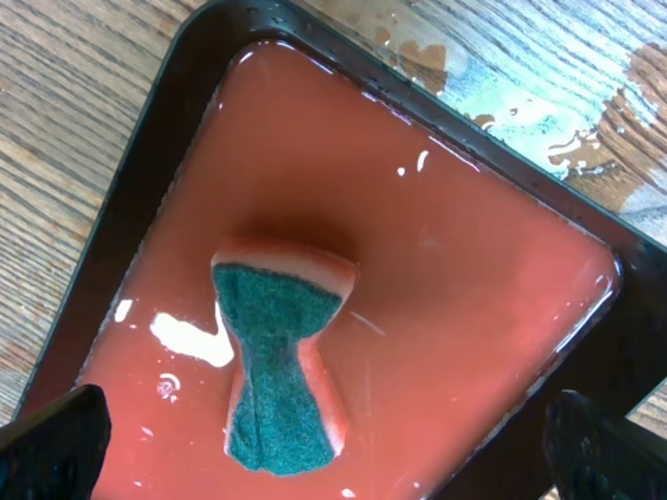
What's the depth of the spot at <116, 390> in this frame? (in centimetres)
21.0 centimetres
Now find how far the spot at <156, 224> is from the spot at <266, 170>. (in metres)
0.052 metres
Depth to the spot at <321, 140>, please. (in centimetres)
16.9 centimetres
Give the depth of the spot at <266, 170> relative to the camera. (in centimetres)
17.4 centimetres
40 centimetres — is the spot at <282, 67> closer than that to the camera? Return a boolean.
True
